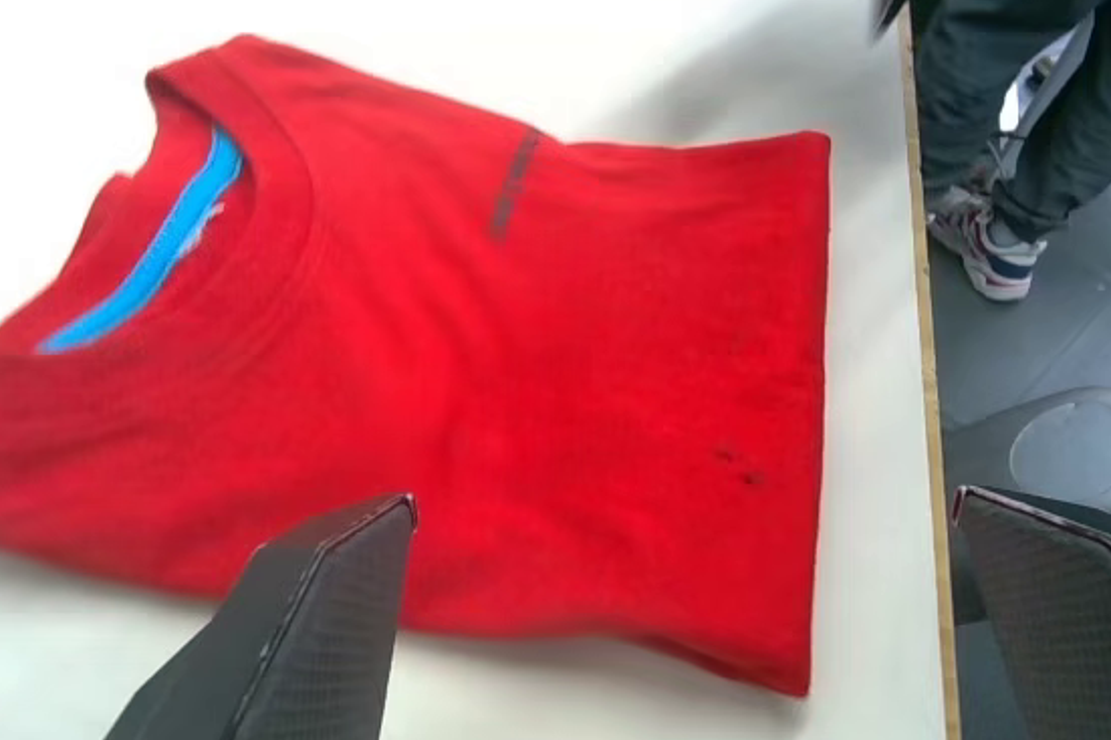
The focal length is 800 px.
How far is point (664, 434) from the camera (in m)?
0.206
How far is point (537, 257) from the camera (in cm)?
24.0
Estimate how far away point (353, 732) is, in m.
0.077
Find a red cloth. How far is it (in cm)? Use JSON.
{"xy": [488, 319], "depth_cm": 22.7}
